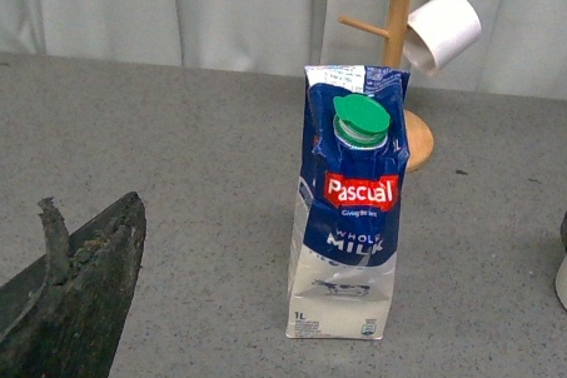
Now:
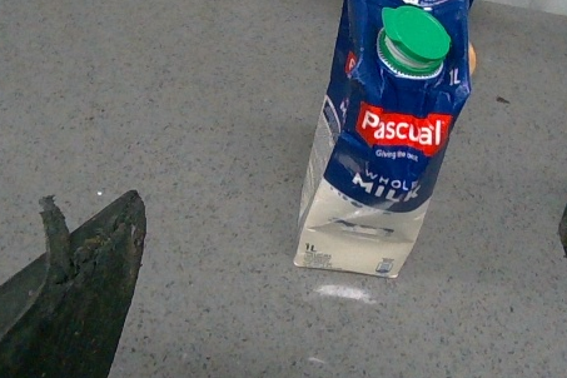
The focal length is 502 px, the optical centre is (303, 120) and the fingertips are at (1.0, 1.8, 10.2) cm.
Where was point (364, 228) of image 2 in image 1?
[344, 288]
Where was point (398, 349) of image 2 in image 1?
out of view
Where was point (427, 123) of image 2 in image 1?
[380, 184]
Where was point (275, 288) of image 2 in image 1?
[271, 360]
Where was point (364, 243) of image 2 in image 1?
[347, 304]
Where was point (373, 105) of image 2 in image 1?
[335, 173]
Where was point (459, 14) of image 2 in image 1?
[395, 97]
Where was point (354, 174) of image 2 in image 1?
[327, 235]
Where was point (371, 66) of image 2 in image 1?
[330, 143]
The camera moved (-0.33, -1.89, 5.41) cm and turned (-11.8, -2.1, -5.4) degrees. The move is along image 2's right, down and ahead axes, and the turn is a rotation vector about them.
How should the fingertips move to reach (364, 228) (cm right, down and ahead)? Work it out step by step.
Match in image 1: (344, 288)
Lens distortion: small
Corrected for the turn = (344, 288) rotated by (11.8, 2.1, 5.4) degrees = (350, 183)
Parallax in y = 183 - 228 = -45 px
Pixels from centre = 183 - 120 = 63 px
Depth = (focal length * move down - pixels from centre * move ahead) / parallax = (502 * (-1.89) - 63 * 5.41) / (-45) = (-948.78 - 340.83) / (-45) = -1289.61 / (-45) = 28.7 cm
Right of the camera = (x - centre x) * depth / focal length = (364 - 303) * 28.7 / 502 = 3.5 cm
Down from the camera = (y - centre y) * depth / focal length = (228 - 120) * 28.7 / 502 = 6.2 cm
Offset = (right, down, depth) - fingertips = (3.5, 6.2, 28.7) - (1.0, 1.8, 10.2) = (2.5, 4.4, 18.5) cm
Is that point where the fingertips would close? no
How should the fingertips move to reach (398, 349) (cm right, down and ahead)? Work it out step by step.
Match in image 1: out of view, so can't triangulate
Estimated depth: about 31.8 cm
Right of the camera = (x - centre x) * depth / focal length = (398 - 303) * 31.8 / 502 = 6.0 cm
Down from the camera = (y - centre y) * depth / focal length = (349 - 120) * 31.8 / 502 = 14.5 cm
Offset = (right, down, depth) - fingertips = (6.0, 14.5, 31.8) - (1.0, 1.8, 10.2) = (5.0, 12.7, 21.6) cm
Is that point where the fingertips would close? no
